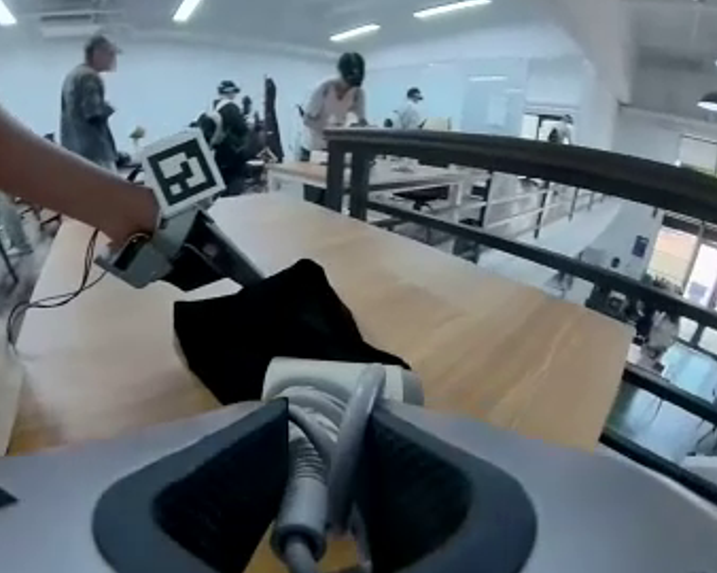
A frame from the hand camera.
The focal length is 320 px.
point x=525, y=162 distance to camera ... 2 feet.
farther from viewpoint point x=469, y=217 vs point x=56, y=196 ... Point x=469, y=217.
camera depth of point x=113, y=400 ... 1 foot.
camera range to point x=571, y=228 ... 12 feet.
